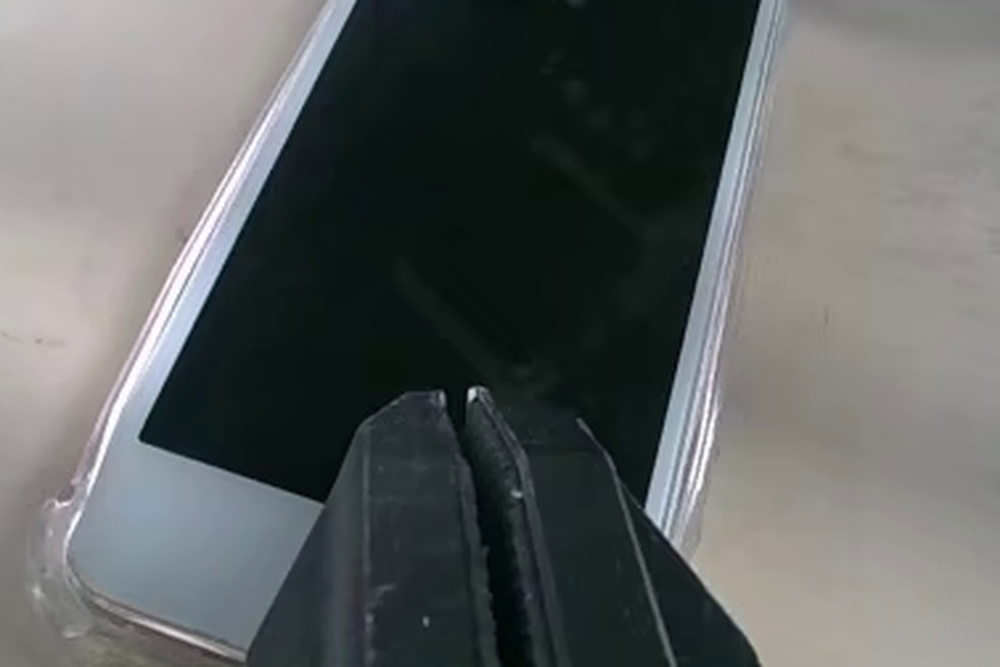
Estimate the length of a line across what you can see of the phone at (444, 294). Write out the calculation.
Actual span ~ 5.7 cm
Edge pixels: (194, 234), (716, 360)
Apparent span = sqrt((716 - 194)**2 + (360 - 234)**2) = 537 px
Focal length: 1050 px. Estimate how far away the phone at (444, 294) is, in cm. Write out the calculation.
Depth = focal length * actual span / apparent span = 1050 * 5.7 / 537 = 11.1 cm
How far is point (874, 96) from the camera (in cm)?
13.3
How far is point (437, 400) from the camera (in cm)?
9.9
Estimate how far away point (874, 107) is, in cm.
13.2
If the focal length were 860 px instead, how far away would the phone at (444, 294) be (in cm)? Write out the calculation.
Depth = focal length * actual span / apparent span = 860 * 5.7 / 537 = 9.1 cm
